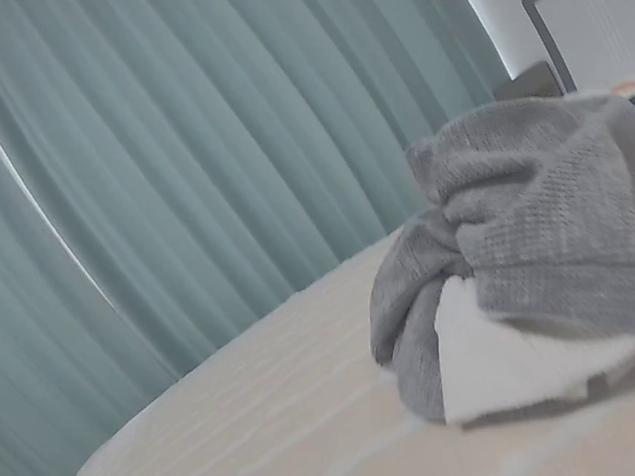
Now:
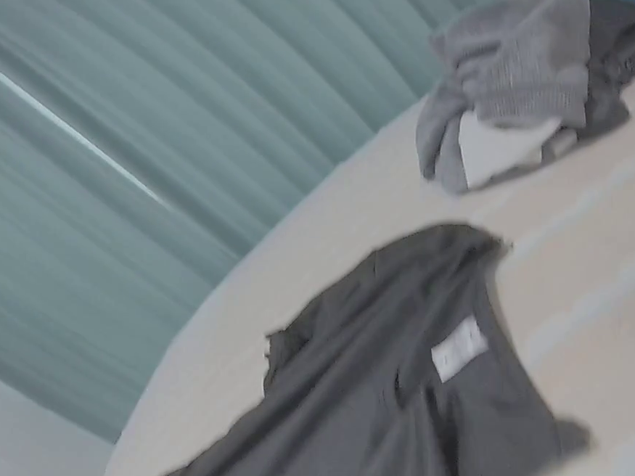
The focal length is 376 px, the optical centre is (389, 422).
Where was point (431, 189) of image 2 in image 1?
[385, 384]
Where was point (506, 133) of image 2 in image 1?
[530, 340]
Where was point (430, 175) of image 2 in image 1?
[385, 360]
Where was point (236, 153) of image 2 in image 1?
[193, 262]
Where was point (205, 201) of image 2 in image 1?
[153, 307]
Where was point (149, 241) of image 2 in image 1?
[88, 338]
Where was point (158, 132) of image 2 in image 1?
[118, 224]
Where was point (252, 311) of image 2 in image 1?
out of view
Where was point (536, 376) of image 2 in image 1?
out of view
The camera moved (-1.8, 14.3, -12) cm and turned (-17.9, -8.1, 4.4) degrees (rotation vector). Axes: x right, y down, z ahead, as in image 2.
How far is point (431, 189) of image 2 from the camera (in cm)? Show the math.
Same point in image 1: (385, 384)
Lens distortion: too large to triangulate
Depth by eye ≈ 36.5 cm
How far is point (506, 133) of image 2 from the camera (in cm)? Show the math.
Same point in image 1: (530, 340)
Lens distortion: too large to triangulate
Depth by eye ≈ 24.3 cm
